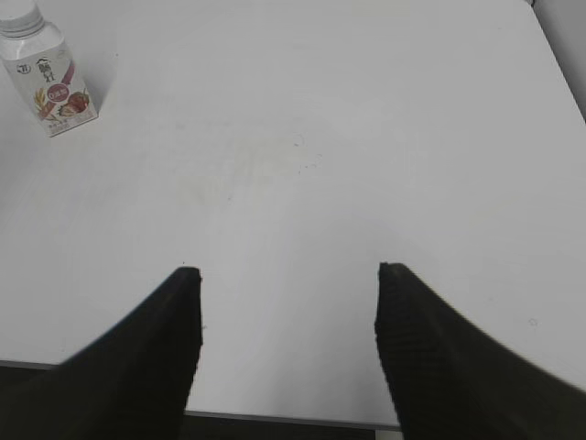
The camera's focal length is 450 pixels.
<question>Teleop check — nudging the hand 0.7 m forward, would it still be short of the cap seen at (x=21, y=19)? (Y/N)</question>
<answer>N</answer>
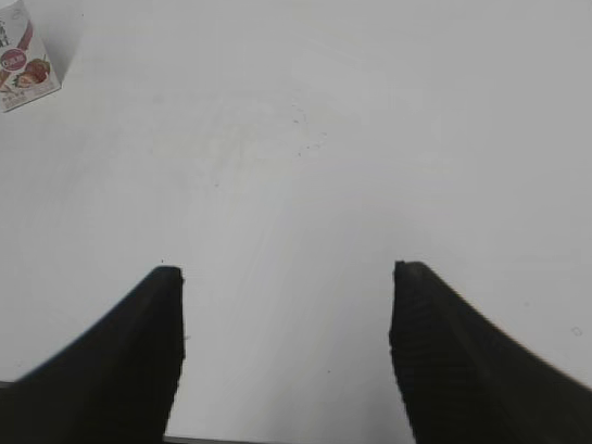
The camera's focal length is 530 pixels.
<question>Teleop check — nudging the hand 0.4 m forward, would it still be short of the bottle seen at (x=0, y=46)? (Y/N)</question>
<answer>N</answer>
